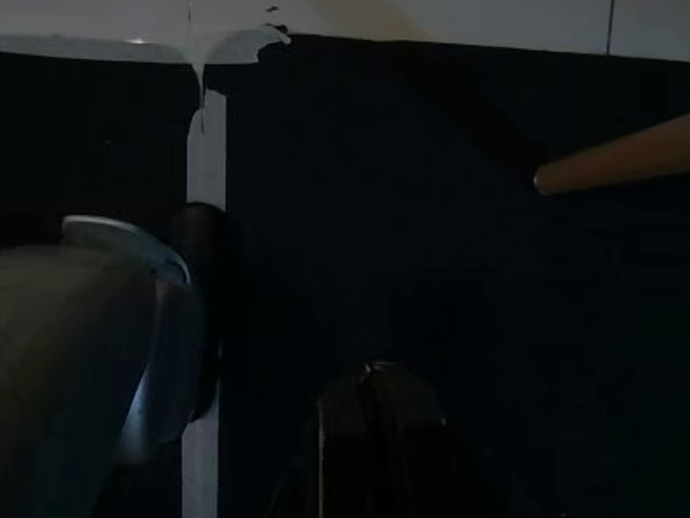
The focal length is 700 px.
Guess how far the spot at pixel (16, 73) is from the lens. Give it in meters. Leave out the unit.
0.583
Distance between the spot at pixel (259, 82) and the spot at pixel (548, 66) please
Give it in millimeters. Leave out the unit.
252
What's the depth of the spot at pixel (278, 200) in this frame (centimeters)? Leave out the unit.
61.4
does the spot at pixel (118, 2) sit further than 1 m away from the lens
no
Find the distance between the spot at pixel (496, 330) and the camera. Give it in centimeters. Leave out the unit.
64.5
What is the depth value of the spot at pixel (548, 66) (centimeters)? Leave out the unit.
62.3
